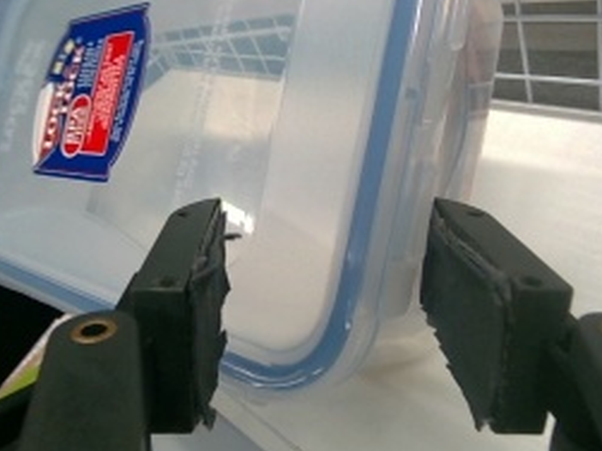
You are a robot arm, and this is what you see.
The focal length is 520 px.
[request] Can you tell if point (303,425) is closer to the camera than point (591,385)? Reply YES or NO.
[reply] NO
[request] Nearer to camera: point (423,365), or point (562,370)?
[reply] Point (562,370)
[request] How far do you reckon point (531,421) is from point (528,337)?
[reply] Approx. 14 mm
[request] Depth of point (531,421) from the viewer?
[reply] Approx. 77 mm
[request] How far from the camera would you say point (569,231) is?
[reply] Approx. 393 mm
[request] Can you estimate how far point (562,370) is from point (569,231)?
[reply] Approx. 364 mm
